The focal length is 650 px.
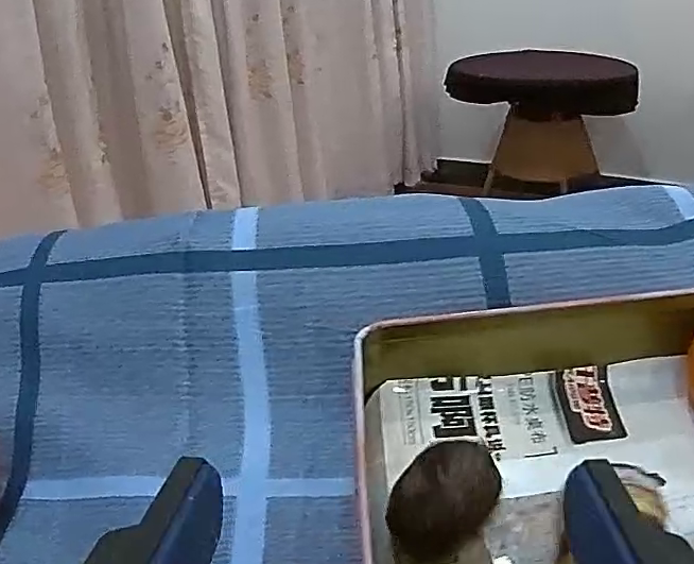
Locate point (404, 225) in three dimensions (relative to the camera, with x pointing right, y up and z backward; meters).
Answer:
(0.025, 0.025, -0.285)

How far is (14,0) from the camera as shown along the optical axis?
951mm

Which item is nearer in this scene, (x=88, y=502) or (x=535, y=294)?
(x=88, y=502)

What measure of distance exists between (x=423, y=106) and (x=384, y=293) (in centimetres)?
228.5

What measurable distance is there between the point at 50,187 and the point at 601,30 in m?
1.978

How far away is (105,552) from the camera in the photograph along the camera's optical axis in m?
0.086

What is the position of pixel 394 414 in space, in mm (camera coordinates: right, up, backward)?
(17, -50, -241)

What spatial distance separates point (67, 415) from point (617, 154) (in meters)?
2.479

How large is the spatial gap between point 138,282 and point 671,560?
24.7 cm

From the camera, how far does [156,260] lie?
28.4cm

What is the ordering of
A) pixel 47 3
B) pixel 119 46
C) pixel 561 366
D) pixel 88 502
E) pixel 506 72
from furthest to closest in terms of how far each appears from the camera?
pixel 506 72, pixel 119 46, pixel 47 3, pixel 561 366, pixel 88 502

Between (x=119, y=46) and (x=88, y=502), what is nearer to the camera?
(x=88, y=502)

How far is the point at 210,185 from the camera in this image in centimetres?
147.4

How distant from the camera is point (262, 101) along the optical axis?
1607 millimetres

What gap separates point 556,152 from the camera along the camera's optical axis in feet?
6.359

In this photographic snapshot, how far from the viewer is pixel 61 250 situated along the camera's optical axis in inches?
11.64

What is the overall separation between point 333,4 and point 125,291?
71.49 inches

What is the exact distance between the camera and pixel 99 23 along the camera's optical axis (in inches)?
45.57

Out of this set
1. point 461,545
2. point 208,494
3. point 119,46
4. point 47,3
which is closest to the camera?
point 208,494

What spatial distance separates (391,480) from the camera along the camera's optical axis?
22.0cm

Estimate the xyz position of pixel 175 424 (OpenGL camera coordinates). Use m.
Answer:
(-0.070, -0.057, -0.255)

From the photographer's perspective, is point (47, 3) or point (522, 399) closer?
point (522, 399)

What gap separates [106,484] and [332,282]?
124 mm
